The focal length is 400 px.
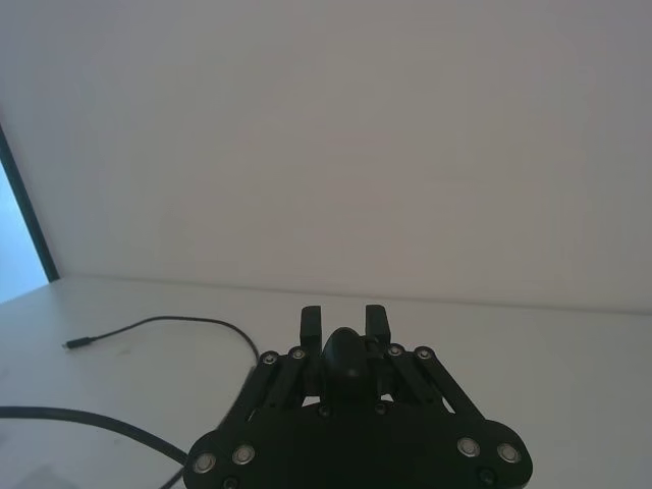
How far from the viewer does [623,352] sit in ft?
1.29

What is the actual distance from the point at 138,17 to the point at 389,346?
0.63m

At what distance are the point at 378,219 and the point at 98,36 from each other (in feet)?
1.68

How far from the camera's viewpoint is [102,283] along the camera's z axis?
2.499 ft

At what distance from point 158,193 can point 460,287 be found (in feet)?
1.68

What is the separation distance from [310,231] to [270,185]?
0.295ft

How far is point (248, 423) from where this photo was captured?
107 mm

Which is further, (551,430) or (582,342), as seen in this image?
(582,342)

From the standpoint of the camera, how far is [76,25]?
614 millimetres

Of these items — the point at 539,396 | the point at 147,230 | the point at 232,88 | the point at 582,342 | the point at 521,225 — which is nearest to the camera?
the point at 539,396

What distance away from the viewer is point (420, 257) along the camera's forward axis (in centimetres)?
55.7

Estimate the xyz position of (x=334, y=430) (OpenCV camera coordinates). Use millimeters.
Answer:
(2, 48, 103)

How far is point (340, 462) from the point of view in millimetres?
94

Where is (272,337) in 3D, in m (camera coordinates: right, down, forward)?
(-0.069, 0.117, 0.500)

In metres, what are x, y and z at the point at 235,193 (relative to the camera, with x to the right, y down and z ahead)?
(-0.143, -0.080, 0.622)

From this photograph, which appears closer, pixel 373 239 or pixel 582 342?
pixel 582 342

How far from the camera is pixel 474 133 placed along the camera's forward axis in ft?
1.53

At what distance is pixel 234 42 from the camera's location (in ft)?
1.74

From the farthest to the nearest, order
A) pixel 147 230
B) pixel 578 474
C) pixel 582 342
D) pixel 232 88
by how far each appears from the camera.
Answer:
1. pixel 147 230
2. pixel 232 88
3. pixel 582 342
4. pixel 578 474

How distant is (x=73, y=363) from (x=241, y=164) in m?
0.34

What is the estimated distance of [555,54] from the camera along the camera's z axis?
40.6cm

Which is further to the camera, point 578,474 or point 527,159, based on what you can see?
point 527,159

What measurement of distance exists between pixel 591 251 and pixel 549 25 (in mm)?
258
